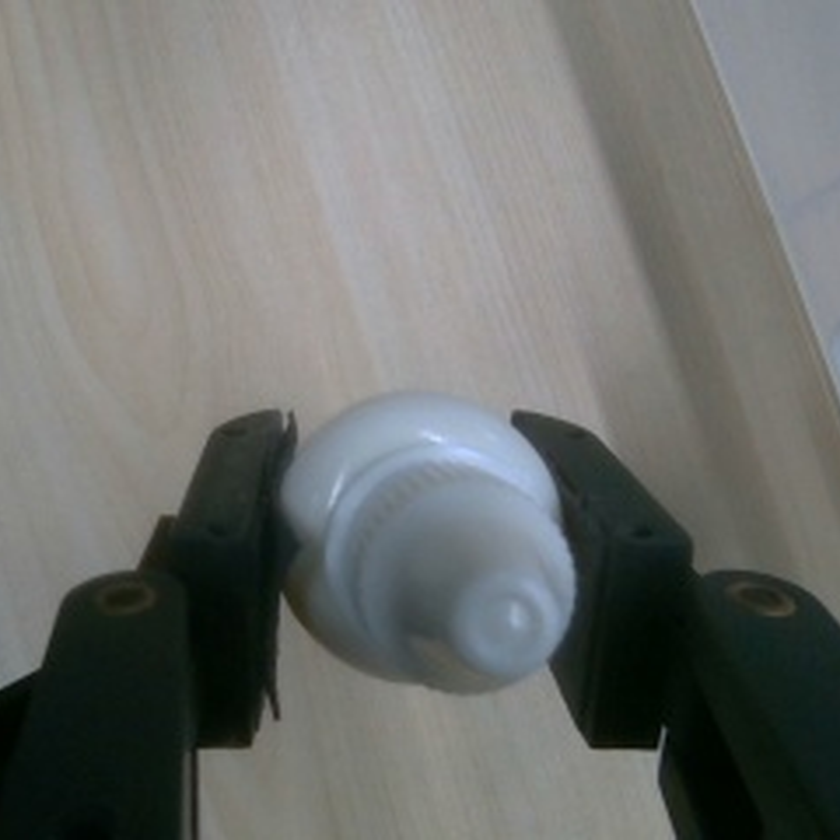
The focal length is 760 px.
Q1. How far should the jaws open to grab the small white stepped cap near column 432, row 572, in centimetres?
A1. Probably around 2.8 cm.

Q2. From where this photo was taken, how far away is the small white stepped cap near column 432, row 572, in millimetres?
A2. That's 71 mm.

